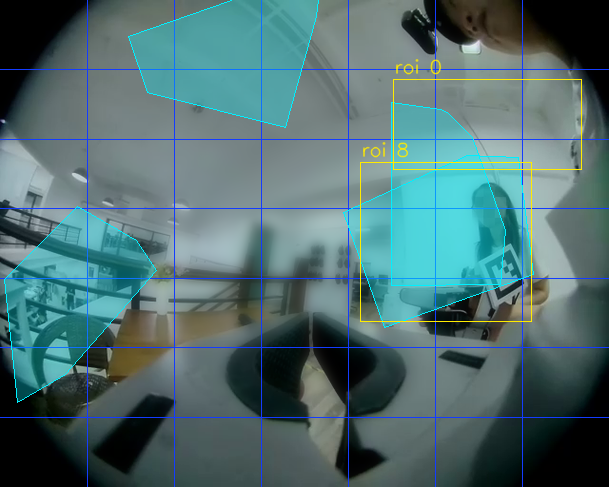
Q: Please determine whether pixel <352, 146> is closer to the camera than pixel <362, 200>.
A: yes
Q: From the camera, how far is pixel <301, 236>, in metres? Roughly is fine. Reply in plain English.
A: It's about 4.5 meters away.
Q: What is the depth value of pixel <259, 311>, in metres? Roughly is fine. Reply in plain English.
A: It's 1.1 meters away.
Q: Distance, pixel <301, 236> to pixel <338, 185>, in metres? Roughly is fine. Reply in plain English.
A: 2.9 meters
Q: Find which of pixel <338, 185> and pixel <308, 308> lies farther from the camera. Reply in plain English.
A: Pixel <308, 308>, it's more distant.
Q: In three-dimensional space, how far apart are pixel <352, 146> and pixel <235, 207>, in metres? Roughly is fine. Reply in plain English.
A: 2.9 meters or so.
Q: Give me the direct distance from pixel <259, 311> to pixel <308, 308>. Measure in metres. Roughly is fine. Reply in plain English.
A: I'd say 3.0 meters.
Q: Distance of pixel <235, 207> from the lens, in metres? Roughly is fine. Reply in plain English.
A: It's 3.3 meters away.
